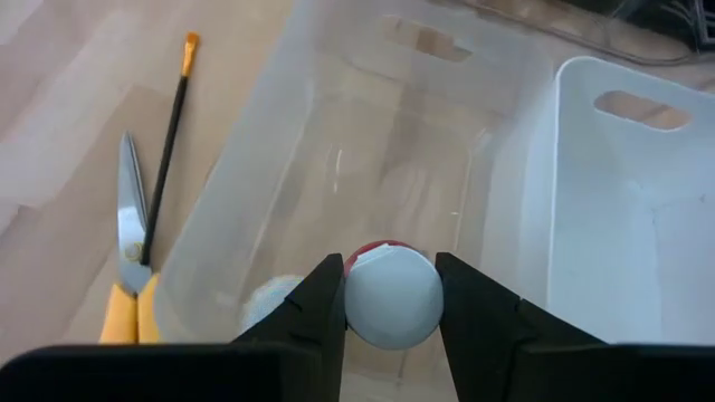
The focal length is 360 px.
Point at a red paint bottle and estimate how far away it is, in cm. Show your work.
Position in the image: (390, 293)
Opposite edges: (393, 242), (393, 350)
Apparent size = 350 − 242 = 108 px
Actual size ≈ 2.7 cm
Distance = focal length × actual size ÷ apparent size = 360 × 2.7 ÷ 108 = 9.0 cm
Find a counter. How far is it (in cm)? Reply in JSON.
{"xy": [67, 133], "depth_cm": 22.4}
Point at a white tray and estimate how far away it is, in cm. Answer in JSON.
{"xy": [626, 212], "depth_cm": 26.0}
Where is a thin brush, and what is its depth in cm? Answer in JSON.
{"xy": [168, 141], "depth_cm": 23.0}
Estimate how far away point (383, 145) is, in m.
0.254
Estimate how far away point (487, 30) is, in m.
0.202
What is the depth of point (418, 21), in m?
0.207
